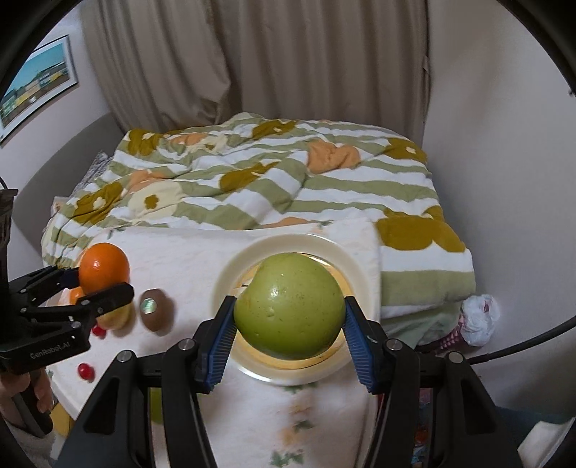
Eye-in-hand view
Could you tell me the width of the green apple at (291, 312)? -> 0.048 metres.
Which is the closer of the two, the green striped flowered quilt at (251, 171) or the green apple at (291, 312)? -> The green apple.
